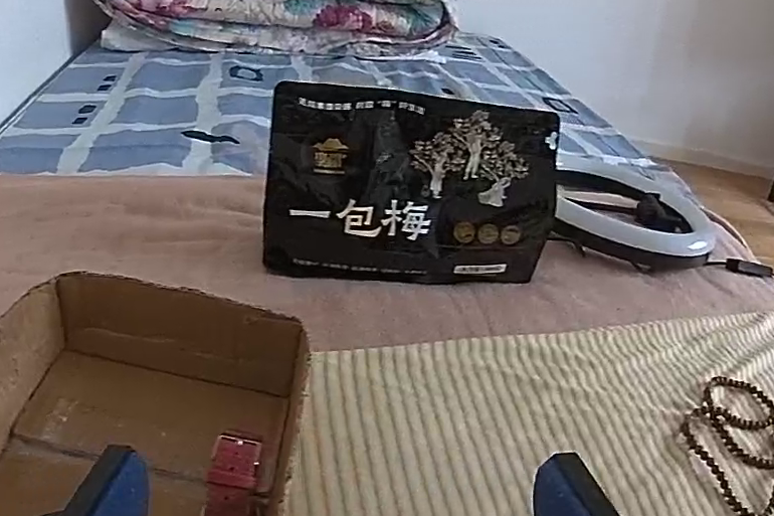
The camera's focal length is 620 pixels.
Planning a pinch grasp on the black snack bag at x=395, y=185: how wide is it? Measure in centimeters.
14.9 centimeters
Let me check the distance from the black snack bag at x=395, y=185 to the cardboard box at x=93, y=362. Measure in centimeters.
25.8 centimeters
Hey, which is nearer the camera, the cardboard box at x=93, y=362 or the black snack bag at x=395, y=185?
the cardboard box
